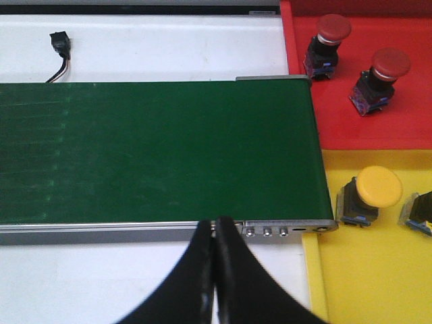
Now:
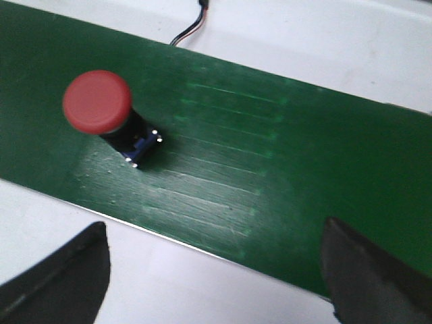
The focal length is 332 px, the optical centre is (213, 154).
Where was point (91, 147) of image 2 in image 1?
out of view
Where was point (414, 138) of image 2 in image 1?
[229, 97]
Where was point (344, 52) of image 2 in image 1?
[185, 64]
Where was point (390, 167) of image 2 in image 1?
[217, 121]
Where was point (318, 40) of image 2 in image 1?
[163, 60]
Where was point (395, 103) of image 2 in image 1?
hidden
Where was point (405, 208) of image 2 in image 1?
[233, 145]
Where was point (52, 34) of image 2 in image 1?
out of view
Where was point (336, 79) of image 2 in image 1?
hidden
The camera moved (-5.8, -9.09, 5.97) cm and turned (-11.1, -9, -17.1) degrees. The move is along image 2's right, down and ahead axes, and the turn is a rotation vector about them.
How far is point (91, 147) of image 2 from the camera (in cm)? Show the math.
Match in image 1: out of view, so can't triangulate
Estimated depth ≈ 25.5 cm
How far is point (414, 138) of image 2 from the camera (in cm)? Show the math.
Match in image 1: (229, 97)
Lens distortion: small
With the camera's turn undone = (229, 97) rotated by (11.1, 9, 17.1) degrees = (311, 42)
Disparity in x = 311 − 414 = -103 px
Pixels from centre = 311 − 213 = 98 px
Depth = (focal length × move right − pixels from centre × move ahead) ÷ disparity = (332 × (-5.8) − 98 × 5.97) ÷ (-103) = (-1925.6 − 585.06) ÷ (-103) = -2510.66 ÷ (-103) = 24.4 cm
